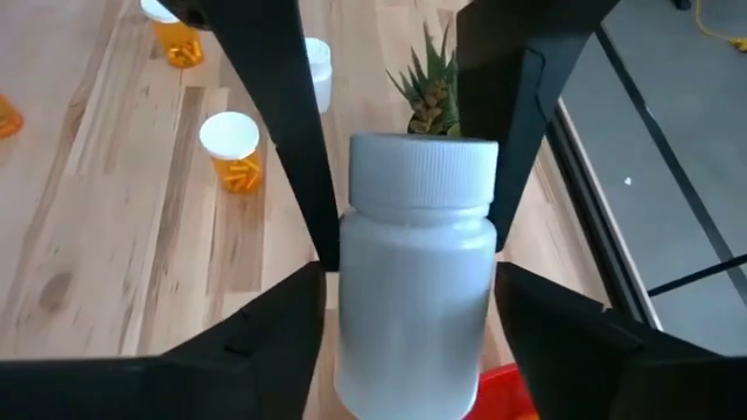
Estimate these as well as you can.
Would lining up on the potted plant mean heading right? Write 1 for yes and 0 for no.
1
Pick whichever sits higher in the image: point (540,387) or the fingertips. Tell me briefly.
In the image, the fingertips appear higher than point (540,387).
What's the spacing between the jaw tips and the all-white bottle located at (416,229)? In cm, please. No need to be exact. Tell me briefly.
About 3 cm from the all-white bottle located at (416,229).
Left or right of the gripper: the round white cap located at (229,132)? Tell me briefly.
Easy: left.
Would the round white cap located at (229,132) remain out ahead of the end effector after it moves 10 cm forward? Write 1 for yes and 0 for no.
1
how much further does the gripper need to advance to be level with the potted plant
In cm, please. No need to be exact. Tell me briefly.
25 cm forward.
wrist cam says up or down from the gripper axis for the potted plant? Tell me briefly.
The gripper should go up.
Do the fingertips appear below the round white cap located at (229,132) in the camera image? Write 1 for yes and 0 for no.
1.
